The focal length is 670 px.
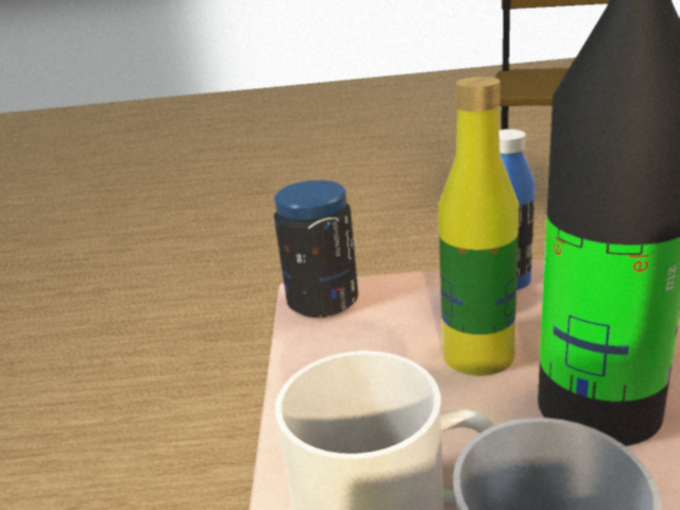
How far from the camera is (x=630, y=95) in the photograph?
1.185 feet

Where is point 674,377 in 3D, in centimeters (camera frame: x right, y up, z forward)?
(25.9, -9.5, 52.1)

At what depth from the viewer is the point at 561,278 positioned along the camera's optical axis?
0.431 metres

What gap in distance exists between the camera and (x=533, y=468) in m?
0.346

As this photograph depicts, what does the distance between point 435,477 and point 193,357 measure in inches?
60.41

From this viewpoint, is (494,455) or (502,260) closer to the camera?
(494,455)

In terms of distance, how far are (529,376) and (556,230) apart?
6.37 inches

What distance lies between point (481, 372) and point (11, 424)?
1.466 m

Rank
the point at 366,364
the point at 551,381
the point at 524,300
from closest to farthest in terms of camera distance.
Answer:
1. the point at 366,364
2. the point at 551,381
3. the point at 524,300

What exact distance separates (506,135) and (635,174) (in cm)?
24.7

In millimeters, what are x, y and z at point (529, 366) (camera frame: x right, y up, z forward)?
(156, -91, 551)

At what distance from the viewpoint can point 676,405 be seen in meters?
0.493

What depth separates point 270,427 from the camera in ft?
1.683

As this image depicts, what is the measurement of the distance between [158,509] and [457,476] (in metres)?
1.197

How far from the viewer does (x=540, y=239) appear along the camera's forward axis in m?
2.262

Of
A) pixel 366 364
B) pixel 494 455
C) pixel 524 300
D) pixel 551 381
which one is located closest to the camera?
pixel 494 455

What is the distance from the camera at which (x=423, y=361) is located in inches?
22.43

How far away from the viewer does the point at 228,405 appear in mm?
1628

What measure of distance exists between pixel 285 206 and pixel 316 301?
0.315 feet

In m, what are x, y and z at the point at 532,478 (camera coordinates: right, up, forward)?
(0.100, -0.116, 0.348)

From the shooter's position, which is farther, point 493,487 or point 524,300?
point 524,300

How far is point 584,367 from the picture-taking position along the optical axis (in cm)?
44.2
